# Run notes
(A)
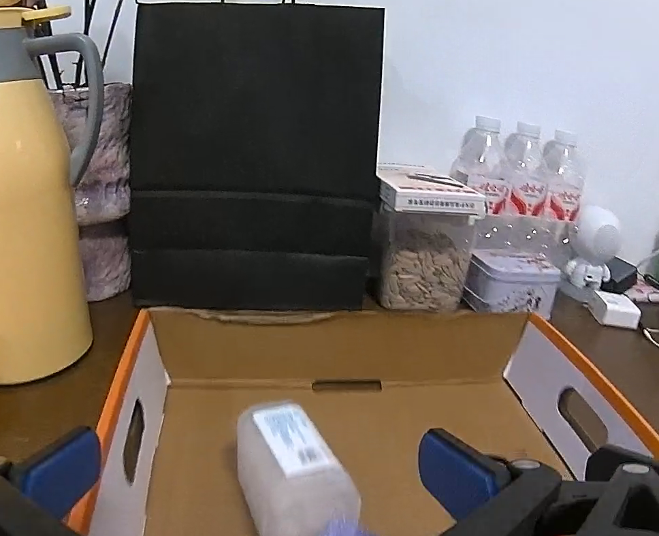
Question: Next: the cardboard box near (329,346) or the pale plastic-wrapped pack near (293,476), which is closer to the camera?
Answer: The pale plastic-wrapped pack

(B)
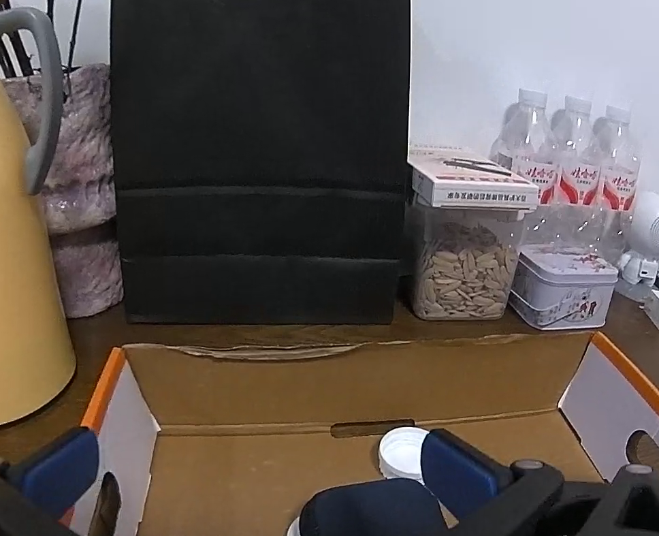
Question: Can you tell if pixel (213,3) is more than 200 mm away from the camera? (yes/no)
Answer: Yes

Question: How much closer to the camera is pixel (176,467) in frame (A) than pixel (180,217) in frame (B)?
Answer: 122 mm

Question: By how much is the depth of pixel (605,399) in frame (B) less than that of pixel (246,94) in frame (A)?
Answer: 174 mm

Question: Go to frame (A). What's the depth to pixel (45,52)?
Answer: About 328 mm

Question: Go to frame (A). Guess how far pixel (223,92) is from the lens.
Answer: About 477 mm

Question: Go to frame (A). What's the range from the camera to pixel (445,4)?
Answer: About 570 mm

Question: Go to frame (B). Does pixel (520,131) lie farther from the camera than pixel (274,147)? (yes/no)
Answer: Yes

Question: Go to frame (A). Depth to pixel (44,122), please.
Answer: About 344 mm

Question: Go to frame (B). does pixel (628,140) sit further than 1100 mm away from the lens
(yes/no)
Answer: No

